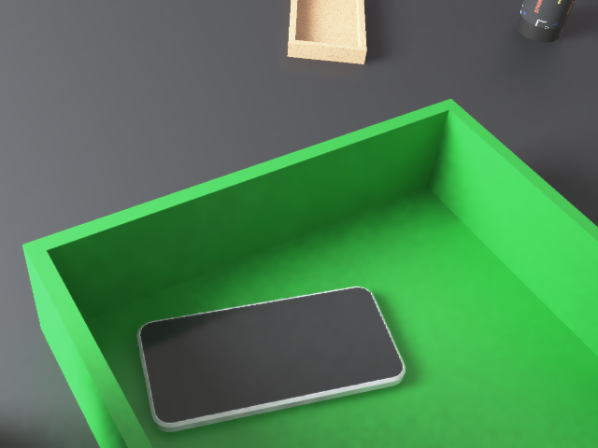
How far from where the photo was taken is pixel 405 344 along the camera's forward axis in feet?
1.602

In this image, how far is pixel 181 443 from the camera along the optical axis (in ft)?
1.403

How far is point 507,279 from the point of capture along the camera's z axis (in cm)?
53.5

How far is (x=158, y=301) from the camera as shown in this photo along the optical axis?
1.614ft

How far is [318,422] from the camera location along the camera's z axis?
445 mm

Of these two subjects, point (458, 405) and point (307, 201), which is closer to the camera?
point (458, 405)

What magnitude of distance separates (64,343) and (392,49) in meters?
0.433

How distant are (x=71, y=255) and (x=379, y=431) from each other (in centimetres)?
19.7

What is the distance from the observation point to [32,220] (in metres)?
0.532

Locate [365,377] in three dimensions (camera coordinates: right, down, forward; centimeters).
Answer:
(3.9, 8.9, 45.9)

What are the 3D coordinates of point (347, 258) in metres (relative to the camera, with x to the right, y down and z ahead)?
(0.032, 0.023, 0.533)

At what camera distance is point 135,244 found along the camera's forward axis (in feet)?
1.490

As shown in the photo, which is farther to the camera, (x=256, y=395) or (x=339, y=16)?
(x=339, y=16)

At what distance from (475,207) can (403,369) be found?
143mm

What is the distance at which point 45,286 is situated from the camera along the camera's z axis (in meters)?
0.402

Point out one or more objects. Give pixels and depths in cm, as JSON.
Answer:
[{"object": "phone", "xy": [265, 357], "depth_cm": 46.2}]

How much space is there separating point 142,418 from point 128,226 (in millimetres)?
106

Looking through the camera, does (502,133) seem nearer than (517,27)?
Yes
